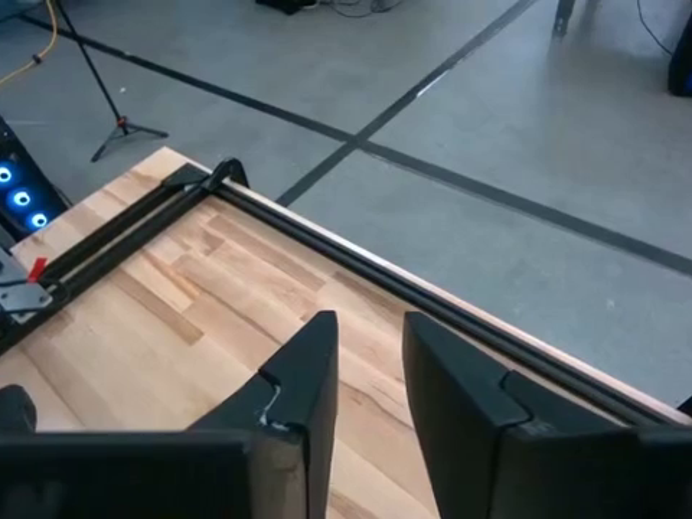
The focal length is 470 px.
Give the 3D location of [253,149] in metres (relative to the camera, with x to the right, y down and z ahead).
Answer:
(-0.473, -0.559, 2.366)

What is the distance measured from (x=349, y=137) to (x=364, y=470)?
2049 mm

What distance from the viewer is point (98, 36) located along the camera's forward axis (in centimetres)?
356.3

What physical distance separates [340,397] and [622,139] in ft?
7.07

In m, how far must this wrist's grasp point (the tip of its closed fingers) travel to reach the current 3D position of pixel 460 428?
0.04

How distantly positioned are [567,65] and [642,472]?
299.7 cm

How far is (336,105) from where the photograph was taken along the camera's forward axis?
2.54m

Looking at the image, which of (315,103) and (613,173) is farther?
(315,103)

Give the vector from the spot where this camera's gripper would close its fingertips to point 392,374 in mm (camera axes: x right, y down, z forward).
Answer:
(45, 112, 426)

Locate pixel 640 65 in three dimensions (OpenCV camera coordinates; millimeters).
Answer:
(1570, -1033, 2504)

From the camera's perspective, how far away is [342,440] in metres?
0.49

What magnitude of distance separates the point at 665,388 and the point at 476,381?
164.2 cm

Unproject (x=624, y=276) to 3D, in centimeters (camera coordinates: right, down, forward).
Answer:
(97.4, 5.8, 165.3)

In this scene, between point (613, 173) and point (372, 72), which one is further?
point (372, 72)

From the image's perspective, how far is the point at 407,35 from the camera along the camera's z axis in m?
3.00

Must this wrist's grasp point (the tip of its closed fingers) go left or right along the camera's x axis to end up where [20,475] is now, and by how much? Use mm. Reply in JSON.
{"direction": "left", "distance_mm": 32}

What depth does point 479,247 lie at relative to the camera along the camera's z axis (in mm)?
1803

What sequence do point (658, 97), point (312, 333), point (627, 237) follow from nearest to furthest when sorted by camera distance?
point (312, 333) < point (627, 237) < point (658, 97)

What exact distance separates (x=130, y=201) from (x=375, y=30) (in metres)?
2.78

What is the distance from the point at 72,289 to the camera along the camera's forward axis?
2.134 ft

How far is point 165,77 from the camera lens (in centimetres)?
299.7

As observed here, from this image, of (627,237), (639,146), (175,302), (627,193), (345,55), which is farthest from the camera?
(345,55)

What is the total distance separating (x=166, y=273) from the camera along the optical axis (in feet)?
2.20

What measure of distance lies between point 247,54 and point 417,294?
9.675 ft

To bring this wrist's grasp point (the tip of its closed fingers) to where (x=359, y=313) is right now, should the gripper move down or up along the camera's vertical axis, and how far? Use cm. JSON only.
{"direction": "down", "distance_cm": 5.0}

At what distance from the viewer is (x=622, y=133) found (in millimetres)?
2153

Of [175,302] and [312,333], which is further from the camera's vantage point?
[175,302]
